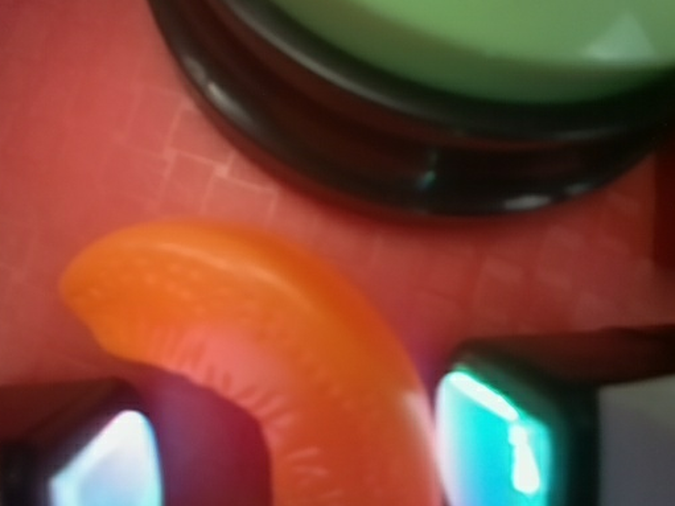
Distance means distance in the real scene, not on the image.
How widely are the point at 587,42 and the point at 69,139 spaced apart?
0.067 metres

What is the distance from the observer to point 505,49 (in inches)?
1.46

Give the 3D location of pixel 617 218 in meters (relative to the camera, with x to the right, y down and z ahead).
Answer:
(0.046, -0.006, 0.072)

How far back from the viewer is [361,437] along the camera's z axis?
0.053 m

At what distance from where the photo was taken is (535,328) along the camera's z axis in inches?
2.71

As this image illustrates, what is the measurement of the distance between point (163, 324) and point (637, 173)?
0.253 feet

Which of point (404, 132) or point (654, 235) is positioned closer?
point (404, 132)

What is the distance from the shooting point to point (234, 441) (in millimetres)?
62

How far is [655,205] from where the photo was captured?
0.072 metres

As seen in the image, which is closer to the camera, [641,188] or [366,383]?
[366,383]

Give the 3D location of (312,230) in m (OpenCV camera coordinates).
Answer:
(-0.004, -0.003, 0.066)

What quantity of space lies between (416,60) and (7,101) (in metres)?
0.063

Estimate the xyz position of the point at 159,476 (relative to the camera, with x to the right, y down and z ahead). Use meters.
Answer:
(-0.026, 0.033, 0.061)

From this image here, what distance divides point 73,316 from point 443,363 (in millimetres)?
55

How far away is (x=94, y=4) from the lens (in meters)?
0.064

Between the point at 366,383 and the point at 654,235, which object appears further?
the point at 654,235

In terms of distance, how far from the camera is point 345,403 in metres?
0.052

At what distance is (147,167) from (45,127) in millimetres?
17

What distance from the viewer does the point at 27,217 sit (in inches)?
2.38

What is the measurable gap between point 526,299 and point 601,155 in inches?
0.92

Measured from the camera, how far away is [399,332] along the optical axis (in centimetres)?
6.6
